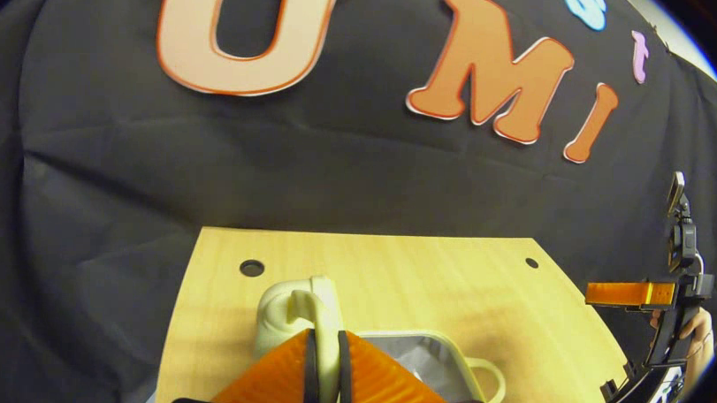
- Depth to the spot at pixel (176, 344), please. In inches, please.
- About 14.5 in
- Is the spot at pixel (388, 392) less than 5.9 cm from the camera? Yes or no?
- No
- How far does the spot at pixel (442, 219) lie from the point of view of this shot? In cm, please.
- About 75.1 cm
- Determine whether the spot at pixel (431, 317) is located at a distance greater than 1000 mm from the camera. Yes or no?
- No
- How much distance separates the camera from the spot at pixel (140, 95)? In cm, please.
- About 37.1 cm
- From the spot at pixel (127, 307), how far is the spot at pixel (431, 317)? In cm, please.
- About 84.6 cm
